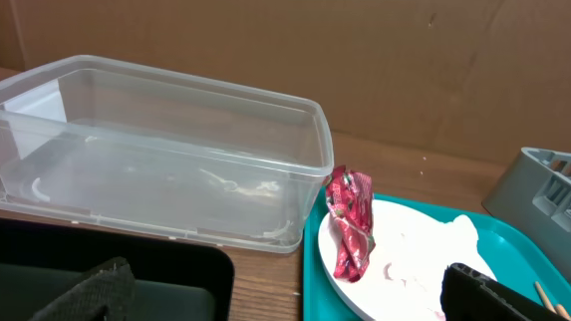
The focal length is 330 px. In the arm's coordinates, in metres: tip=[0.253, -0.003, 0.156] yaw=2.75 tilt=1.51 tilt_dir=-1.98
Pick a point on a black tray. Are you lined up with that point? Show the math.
Black tray: pixel (30, 255)
Where the gripper would land if it went straight down: below the picture
Gap right in the picture ~ -0.171 m
Gap up in the picture ~ 0.115 m
Picture right, in the arm's axes = (cos(yaw), sin(yaw)) = (cos(2.75), sin(2.75)) = (-0.924, 0.382)
Picture up, in the arm's axes = (-sin(yaw), cos(yaw)) = (-0.382, -0.924)
Move = gap right * picture right + gap up * picture up = -0.171 * (-0.924, 0.382) + 0.115 * (-0.382, -0.924) = (0.114, -0.172) m
Target = tip + move = (0.253, -0.003) + (0.114, -0.172) = (0.367, -0.175) m
Distance to move = sqrt(0.114**2 + (-0.172)**2) = 0.206 m
Lined up (within 0.02 m)? 0.206 >= 0.02, so no
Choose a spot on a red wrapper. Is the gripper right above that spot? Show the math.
Red wrapper: pixel (349, 184)
Where the gripper would land if it went straight down: below the picture
Gap right in the picture ~ 0.096 m
Gap up in the picture ~ 0.239 m
Picture right, in the arm's axes = (cos(yaw), sin(yaw)) = (cos(2.75), sin(2.75)) = (-0.924, 0.382)
Picture up, in the arm's axes = (-sin(yaw), cos(yaw)) = (-0.382, -0.924)
Move = gap right * picture right + gap up * picture up = 0.096 * (-0.924, 0.382) + 0.239 * (-0.382, -0.924) = (-0.180, -0.184) m
Target = tip + move = (0.253, -0.003) + (-0.180, -0.184) = (0.073, -0.187) m
Distance to move = sqrt((-0.180)**2 + (-0.184)**2) = 0.257 m
Lined up (within 0.02 m)? 0.257 >= 0.02, so no
